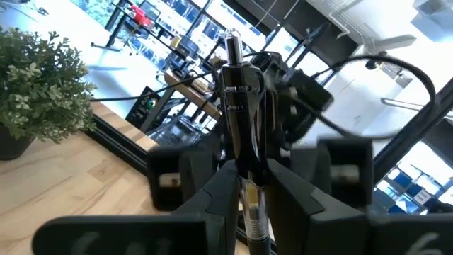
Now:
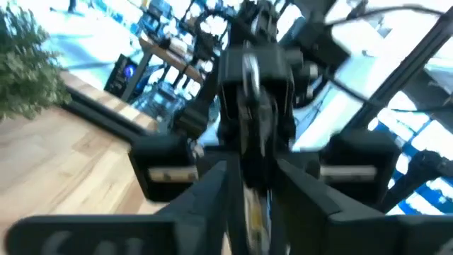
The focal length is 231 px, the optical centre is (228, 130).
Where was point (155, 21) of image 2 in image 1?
[181, 59]
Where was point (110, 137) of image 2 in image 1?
[124, 165]
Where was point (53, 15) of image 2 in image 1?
[93, 49]
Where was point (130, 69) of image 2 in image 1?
[153, 101]
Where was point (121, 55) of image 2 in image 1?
[146, 87]
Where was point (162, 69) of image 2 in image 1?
[182, 104]
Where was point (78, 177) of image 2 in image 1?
[89, 201]
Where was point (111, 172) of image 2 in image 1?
[120, 199]
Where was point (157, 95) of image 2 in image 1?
[175, 127]
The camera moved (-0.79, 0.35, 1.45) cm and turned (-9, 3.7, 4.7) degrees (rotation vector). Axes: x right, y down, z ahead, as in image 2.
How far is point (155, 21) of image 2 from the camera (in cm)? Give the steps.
Same point in image 1: (181, 59)
Lens distortion: small
Without the rotation = (181, 59) rotated by (9, -3.7, -4.7) degrees = (154, 21)
Parallax in x = 154 - 155 = -1 px, too small to triangulate
Depth by eye ≈ 342.0 cm
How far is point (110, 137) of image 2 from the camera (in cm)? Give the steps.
Same point in image 1: (124, 165)
Lens distortion: small
Without the rotation = (124, 165) rotated by (9, -3.7, -4.7) degrees = (109, 138)
Parallax in x = 109 - 110 = -1 px, too small to triangulate
Depth by eye ≈ 55.1 cm
